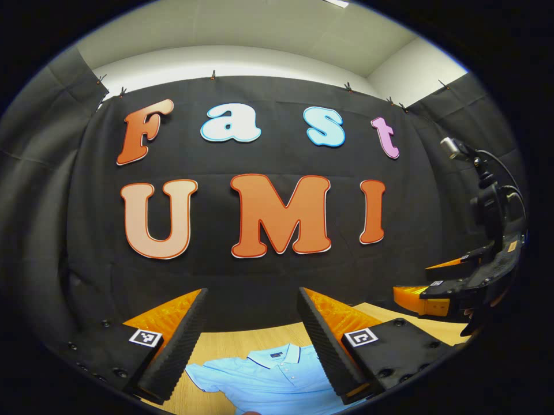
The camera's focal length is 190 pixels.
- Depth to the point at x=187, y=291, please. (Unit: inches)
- 20.8 inches
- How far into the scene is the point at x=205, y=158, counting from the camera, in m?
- 0.582 metres
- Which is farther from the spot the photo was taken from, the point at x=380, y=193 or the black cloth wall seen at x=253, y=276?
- The point at x=380, y=193
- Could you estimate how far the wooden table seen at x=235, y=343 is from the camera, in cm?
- 47.9 centimetres
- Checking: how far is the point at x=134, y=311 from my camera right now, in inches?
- 17.9 inches
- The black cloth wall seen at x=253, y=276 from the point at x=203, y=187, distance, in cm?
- 38.3 centimetres
